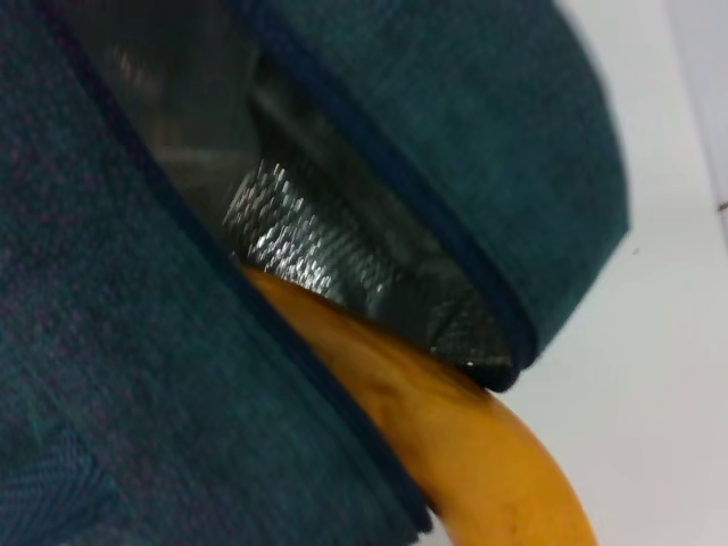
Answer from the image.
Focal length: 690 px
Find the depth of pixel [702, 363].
0.381 m
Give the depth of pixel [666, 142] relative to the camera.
0.423 m
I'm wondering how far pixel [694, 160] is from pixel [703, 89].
0.042 m
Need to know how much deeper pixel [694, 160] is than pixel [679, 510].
0.063 m
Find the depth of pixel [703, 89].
0.406 m
